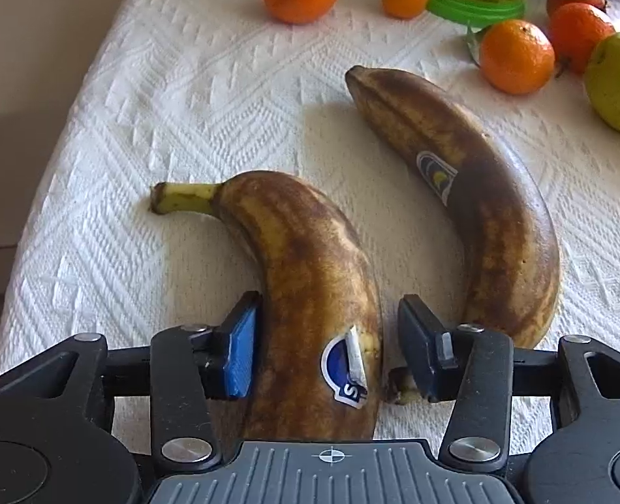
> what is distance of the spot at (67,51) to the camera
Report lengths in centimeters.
About 38.9 cm.
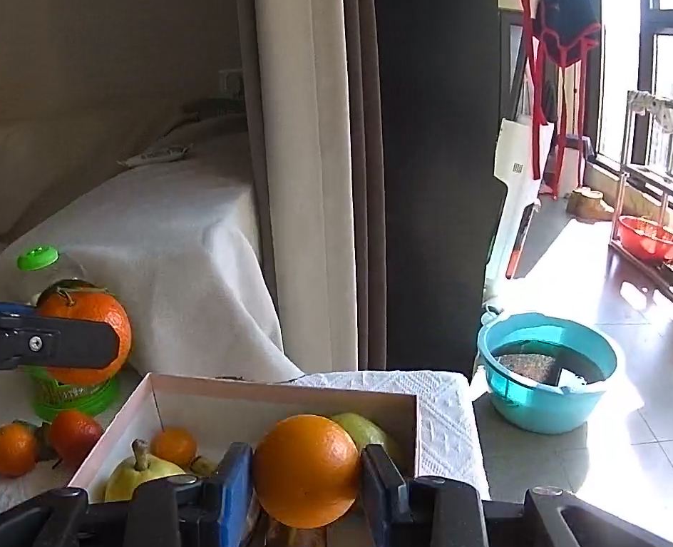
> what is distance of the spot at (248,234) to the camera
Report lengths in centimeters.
About 56.7 cm.
